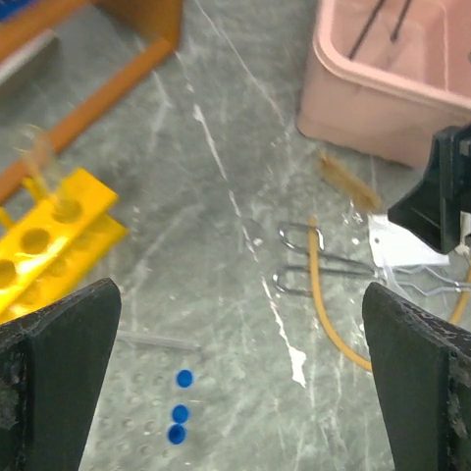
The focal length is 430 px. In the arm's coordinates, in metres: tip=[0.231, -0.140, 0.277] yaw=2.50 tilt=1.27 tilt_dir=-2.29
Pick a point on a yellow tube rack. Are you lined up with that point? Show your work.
Yellow tube rack: pixel (25, 274)
Where the gripper would land if lowered vertically: (180, 359)
Gap right in the image ≈ -0.122 m
Gap up in the image ≈ 0.048 m
Image right, in the arm's axes = (cos(yaw), sin(yaw)) = (cos(2.50), sin(2.50)) = (-0.801, 0.598)
Image up, in the arm's axes = (-sin(yaw), cos(yaw)) = (-0.598, -0.801)
Move = gap right × image right + gap up × image up = -0.122 × (-0.801, 0.598) + 0.048 × (-0.598, -0.801) = (0.069, -0.111) m
New position = tip + move = (0.231, -0.140) + (0.069, -0.111) = (0.300, -0.251) m
Distance to move = √(0.069² + (-0.111)²) = 0.131 m
Lined up (within 0.02 m)? 0.131 ≥ 0.02, so no
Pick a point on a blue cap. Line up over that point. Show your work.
Blue cap: pixel (176, 434)
Where the gripper would land if lowered vertically: (180, 359)
Gap right in the image ≈ -0.005 m
Gap up in the image ≈ -0.059 m
Image right, in the arm's axes = (cos(yaw), sin(yaw)) = (cos(2.50), sin(2.50)) = (-0.801, 0.598)
Image up, in the arm's axes = (-sin(yaw), cos(yaw)) = (-0.598, -0.801)
Move = gap right × image right + gap up × image up = -0.005 × (-0.801, 0.598) + (-0.059) × (-0.598, -0.801) = (0.039, 0.044) m
New position = tip + move = (0.231, -0.140) + (0.039, 0.044) = (0.270, -0.096) m
Distance to move = √(0.039² + 0.044²) = 0.059 m
Lined up before the move (within 0.02 m)? 0.059 ≥ 0.02, so no
